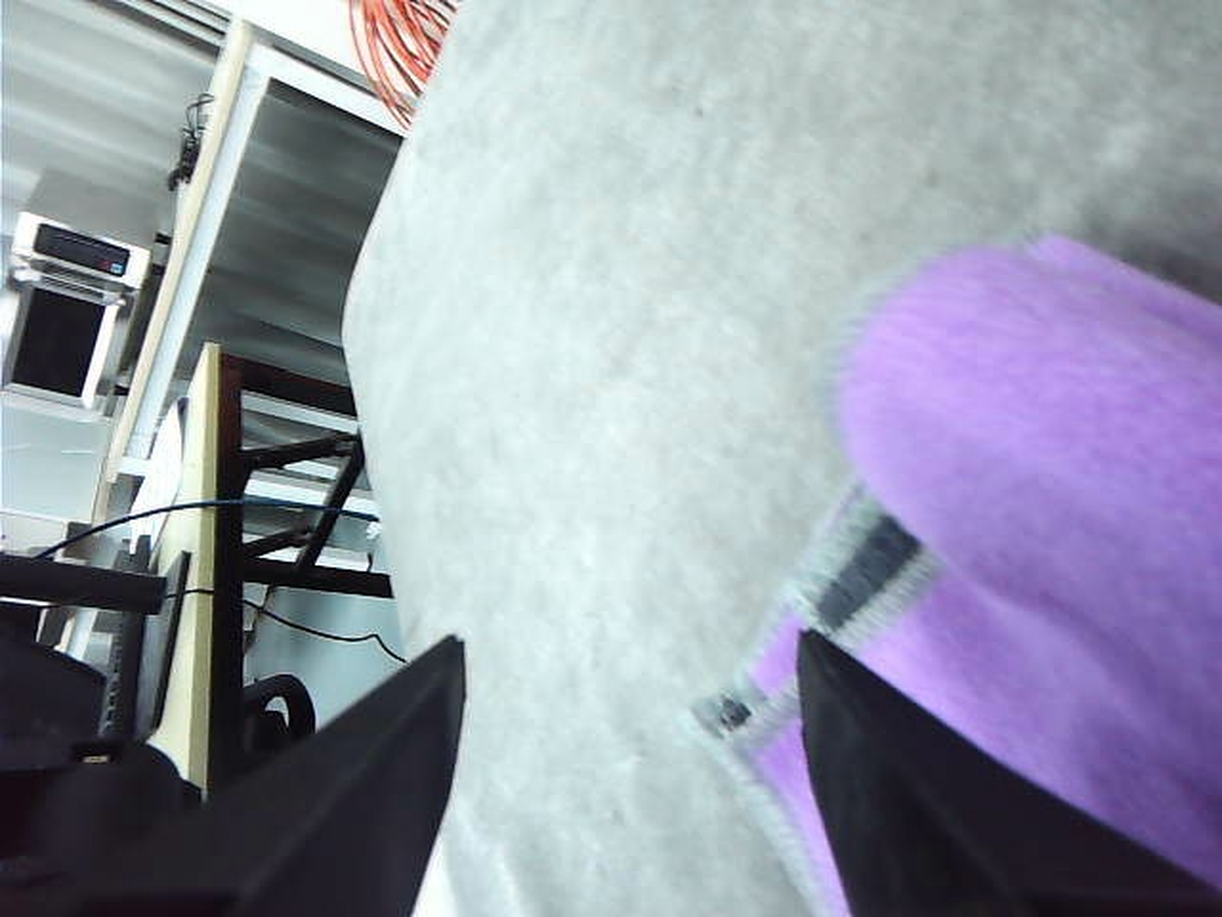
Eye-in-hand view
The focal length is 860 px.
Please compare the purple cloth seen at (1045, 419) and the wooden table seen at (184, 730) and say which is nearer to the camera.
the purple cloth
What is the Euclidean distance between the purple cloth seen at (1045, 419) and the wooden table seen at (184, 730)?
79.0 cm
